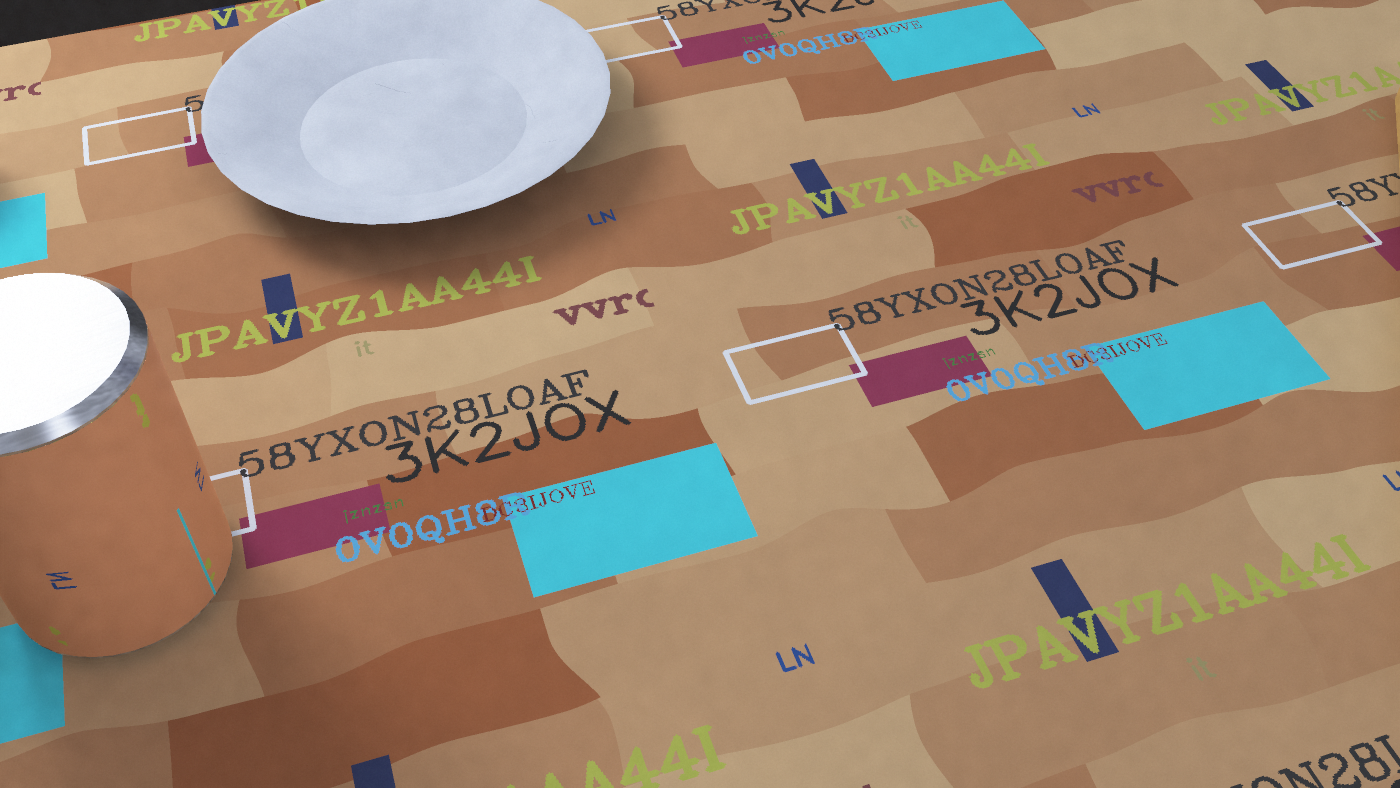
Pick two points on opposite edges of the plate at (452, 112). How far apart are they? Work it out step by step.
Actual size ≈ 18.0 cm
Edge pixels: (201, 112), (604, 112)
Apparent size = 604 - 201 = 403 px
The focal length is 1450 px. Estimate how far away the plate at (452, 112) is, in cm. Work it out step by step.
Distance = focal length × actual size / apparent size = 1450 × 18.0 / 403 = 64.8 cm
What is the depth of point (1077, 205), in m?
0.63
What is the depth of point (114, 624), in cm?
46.2
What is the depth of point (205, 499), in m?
0.47
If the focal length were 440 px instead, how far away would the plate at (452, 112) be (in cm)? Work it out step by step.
Distance = focal length × actual size / apparent size = 440 × 18.0 / 403 = 19.7 cm
